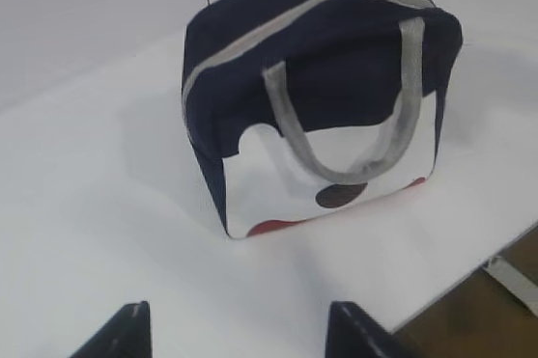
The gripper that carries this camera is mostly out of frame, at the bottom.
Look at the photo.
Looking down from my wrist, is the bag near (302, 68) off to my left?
no

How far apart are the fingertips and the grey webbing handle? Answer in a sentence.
The distance from the fingertips to the grey webbing handle is 34.3 cm.

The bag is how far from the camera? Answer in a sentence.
In this image, the depth of the bag is roughly 37.6 cm.

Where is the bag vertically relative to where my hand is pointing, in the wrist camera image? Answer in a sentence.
In the gripper's frame, the bag sits relative to its pointing line, up or down, at 4.6 cm up.

